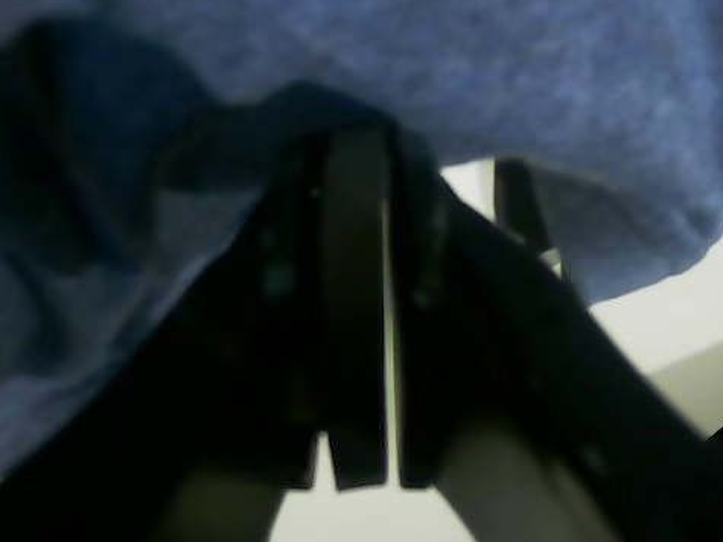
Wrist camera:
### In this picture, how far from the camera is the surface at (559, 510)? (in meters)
Approx. 0.067 meters

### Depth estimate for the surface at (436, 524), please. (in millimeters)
Approx. 278 millimeters

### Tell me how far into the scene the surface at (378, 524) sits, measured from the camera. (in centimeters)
Approx. 25.4 centimeters

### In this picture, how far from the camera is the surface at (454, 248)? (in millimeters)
Approx. 89 millimeters

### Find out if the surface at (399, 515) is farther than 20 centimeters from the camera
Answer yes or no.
Yes

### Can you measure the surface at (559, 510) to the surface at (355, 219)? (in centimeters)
Approx. 3.6 centimeters

